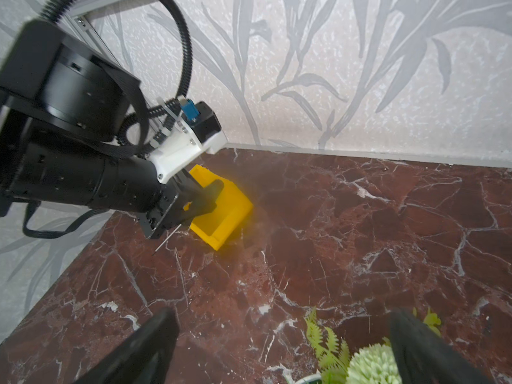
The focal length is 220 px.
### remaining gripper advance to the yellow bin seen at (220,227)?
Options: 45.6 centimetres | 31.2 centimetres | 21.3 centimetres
31.2 centimetres

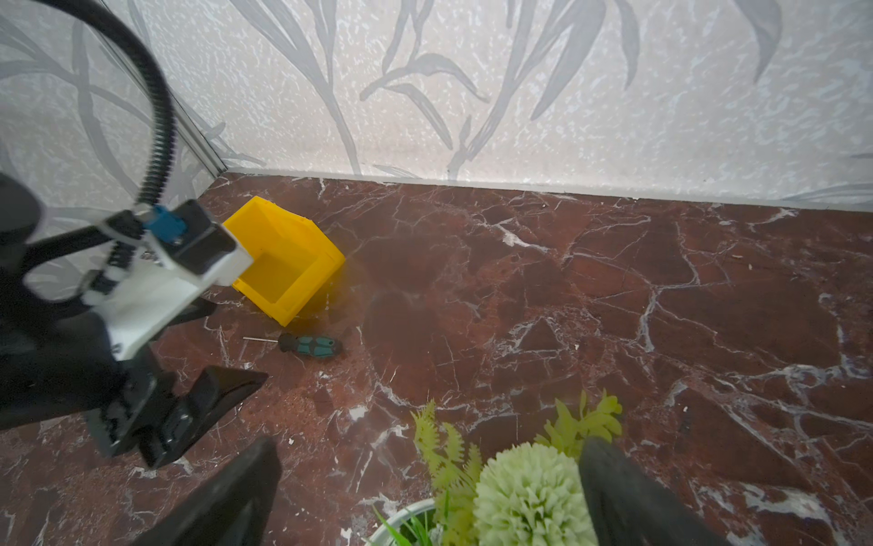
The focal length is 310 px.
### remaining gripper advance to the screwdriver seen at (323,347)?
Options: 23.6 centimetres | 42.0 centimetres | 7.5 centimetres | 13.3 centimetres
23.6 centimetres

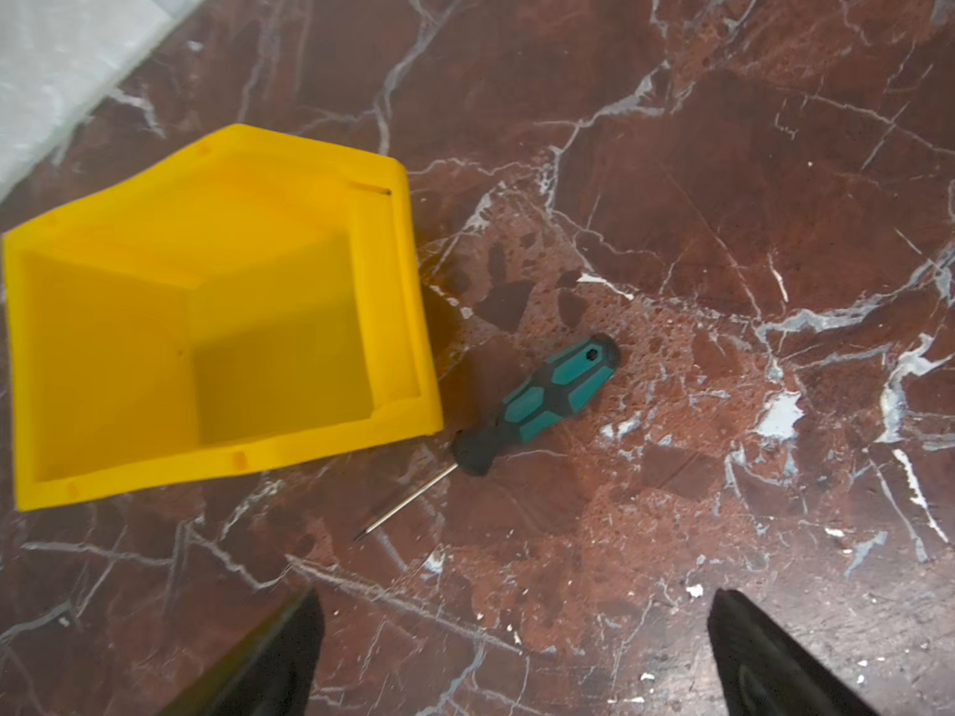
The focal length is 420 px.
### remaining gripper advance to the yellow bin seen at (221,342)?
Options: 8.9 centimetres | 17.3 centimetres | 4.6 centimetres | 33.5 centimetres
17.3 centimetres

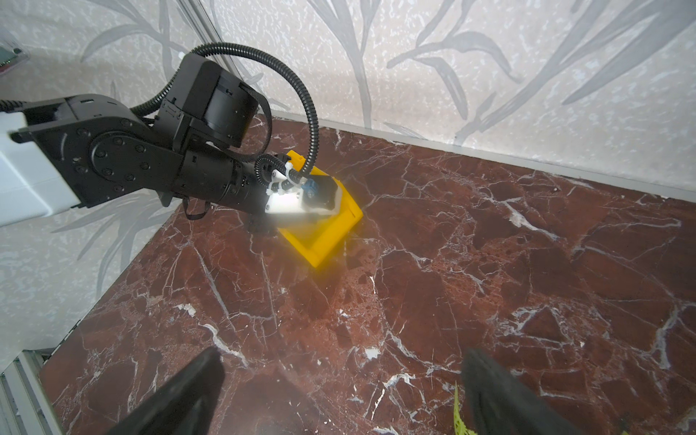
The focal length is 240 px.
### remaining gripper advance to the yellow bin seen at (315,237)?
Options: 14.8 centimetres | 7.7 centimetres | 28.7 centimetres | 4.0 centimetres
28.7 centimetres

